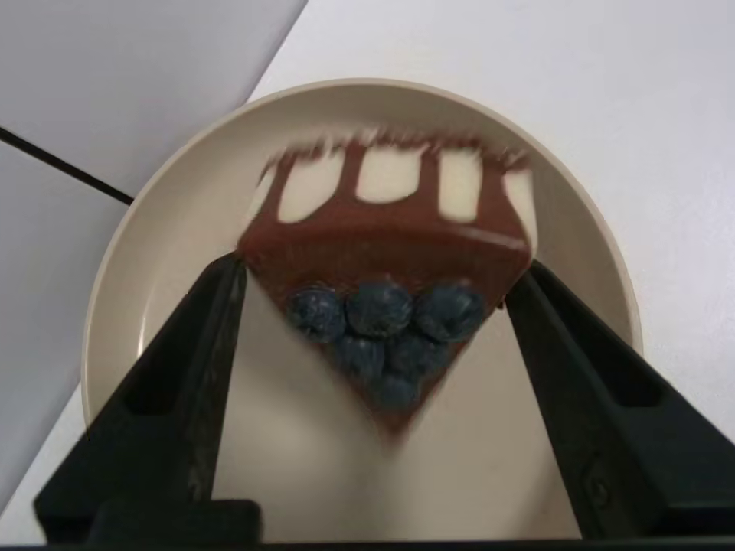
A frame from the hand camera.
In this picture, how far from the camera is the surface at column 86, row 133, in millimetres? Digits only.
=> 183
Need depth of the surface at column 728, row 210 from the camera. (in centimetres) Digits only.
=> 20.0
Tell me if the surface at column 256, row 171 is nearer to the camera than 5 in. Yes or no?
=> no
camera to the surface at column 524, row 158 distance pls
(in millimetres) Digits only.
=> 188
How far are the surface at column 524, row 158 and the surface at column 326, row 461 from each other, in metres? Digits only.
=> 0.145
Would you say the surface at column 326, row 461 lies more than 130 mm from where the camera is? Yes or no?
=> yes
